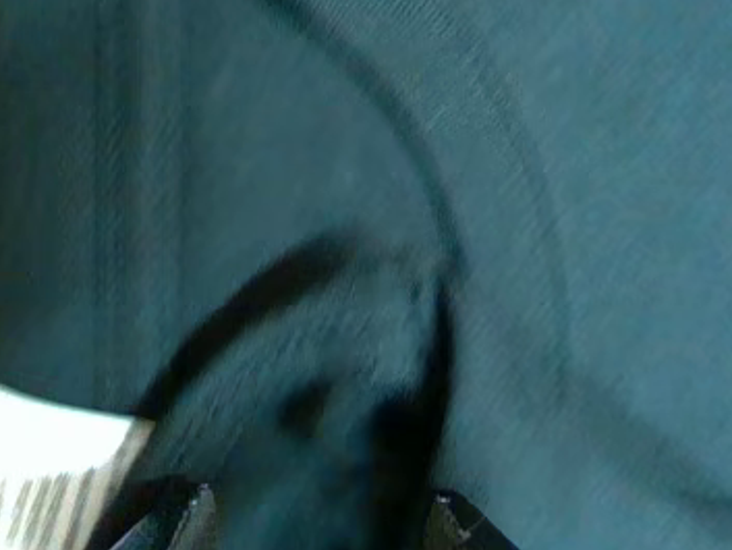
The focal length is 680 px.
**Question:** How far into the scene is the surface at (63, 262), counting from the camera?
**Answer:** About 10.0 cm.

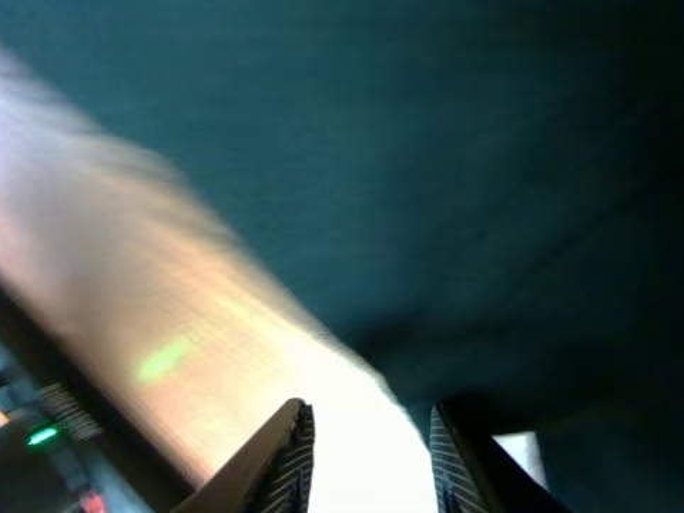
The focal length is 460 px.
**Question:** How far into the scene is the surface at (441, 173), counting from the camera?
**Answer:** About 9.2 cm.

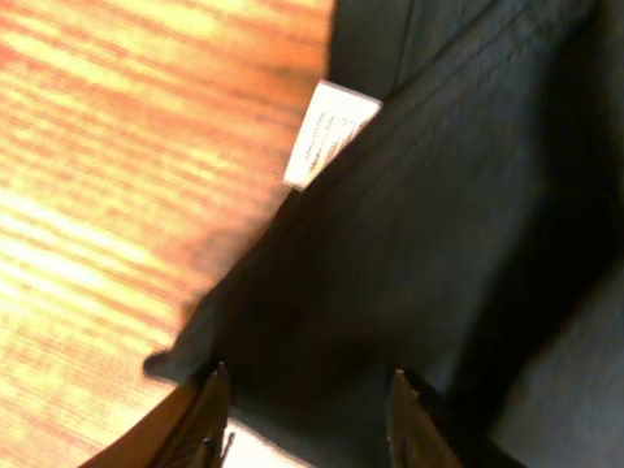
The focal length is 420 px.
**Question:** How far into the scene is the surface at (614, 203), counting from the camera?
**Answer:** About 10.6 cm.

